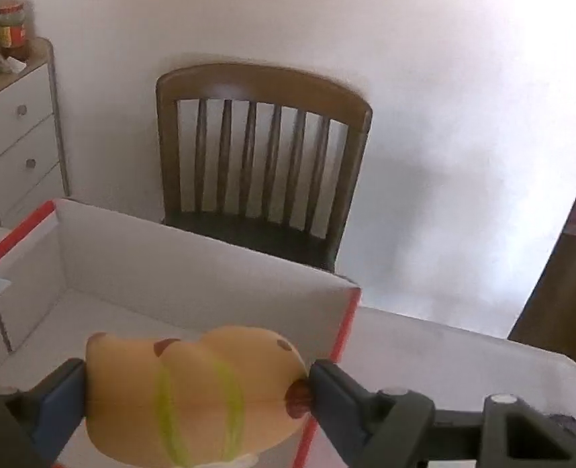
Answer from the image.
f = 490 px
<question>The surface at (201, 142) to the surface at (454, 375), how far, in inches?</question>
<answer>A string stretched from the surface at (201, 142) to the surface at (454, 375) would measure 31.9 inches.</answer>
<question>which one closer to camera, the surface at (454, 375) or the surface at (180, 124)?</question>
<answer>Of the surface at (180, 124) and the surface at (454, 375), the one nearer the lens is the surface at (454, 375).</answer>
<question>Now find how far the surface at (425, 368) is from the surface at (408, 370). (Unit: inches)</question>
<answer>The distance from the surface at (408, 370) to the surface at (425, 368) is 0.8 inches.</answer>
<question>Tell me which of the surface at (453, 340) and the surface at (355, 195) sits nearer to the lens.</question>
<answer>Of the surface at (453, 340) and the surface at (355, 195), nearest the camera position is the surface at (453, 340).</answer>
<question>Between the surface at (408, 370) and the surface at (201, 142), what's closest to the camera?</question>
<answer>Of the surface at (408, 370) and the surface at (201, 142), the shallower in depth is the surface at (408, 370).</answer>
